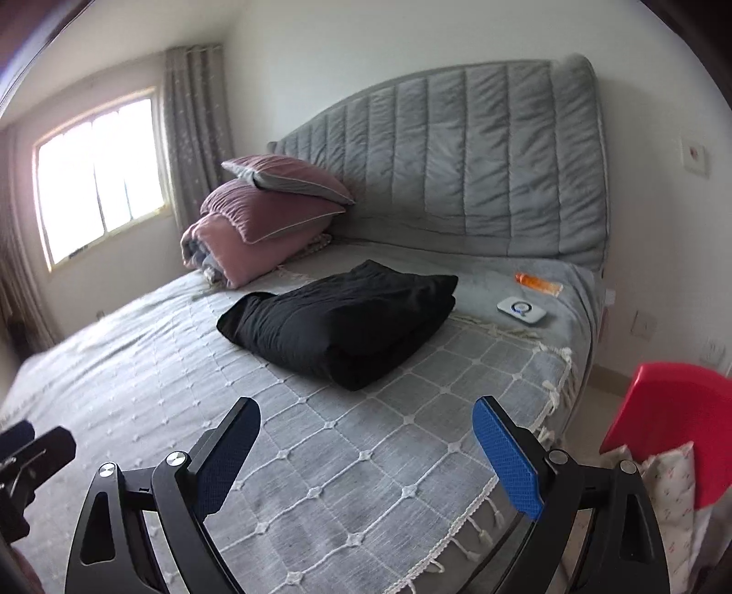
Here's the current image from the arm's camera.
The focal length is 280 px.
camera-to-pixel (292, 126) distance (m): 1.344
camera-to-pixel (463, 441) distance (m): 0.289
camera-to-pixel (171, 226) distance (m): 1.958
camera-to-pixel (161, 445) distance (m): 0.325
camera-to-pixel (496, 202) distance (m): 0.653
